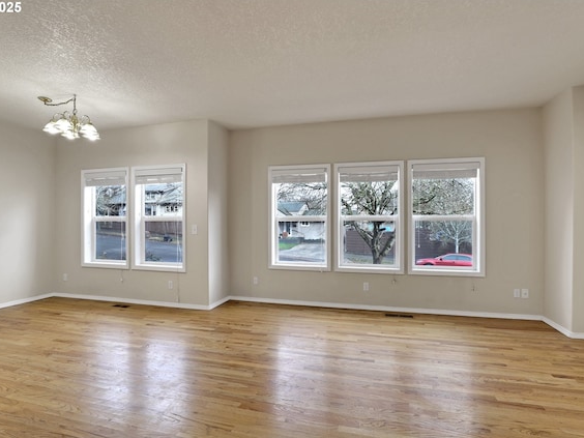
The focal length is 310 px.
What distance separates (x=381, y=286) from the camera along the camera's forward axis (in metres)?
4.43

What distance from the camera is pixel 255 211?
501 cm

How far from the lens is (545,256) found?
3.85 meters

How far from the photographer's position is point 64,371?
9.00 feet

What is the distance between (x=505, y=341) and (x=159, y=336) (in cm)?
375

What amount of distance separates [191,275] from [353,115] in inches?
130

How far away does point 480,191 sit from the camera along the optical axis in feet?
13.3

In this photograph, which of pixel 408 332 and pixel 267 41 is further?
pixel 408 332

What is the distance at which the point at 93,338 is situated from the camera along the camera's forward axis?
3.53 m

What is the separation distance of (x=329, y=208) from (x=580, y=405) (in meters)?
3.27

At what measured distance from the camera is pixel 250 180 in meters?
5.03

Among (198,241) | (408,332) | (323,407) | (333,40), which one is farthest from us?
(198,241)

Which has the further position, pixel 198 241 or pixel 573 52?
pixel 198 241

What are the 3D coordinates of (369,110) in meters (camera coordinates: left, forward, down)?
(-1.03, 4.10, -1.44)

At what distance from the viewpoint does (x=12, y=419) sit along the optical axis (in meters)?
2.08

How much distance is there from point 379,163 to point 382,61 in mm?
1759

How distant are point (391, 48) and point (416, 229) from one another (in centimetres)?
252

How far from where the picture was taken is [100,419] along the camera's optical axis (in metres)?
2.06

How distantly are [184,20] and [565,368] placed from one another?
13.7 ft

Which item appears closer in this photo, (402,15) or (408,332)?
(402,15)

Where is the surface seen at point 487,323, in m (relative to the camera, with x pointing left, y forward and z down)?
(-2.43, 3.78, 1.30)

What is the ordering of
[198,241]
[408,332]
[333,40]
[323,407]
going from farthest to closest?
1. [198,241]
2. [408,332]
3. [333,40]
4. [323,407]

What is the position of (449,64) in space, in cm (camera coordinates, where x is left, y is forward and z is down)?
(-148, 286, -144)
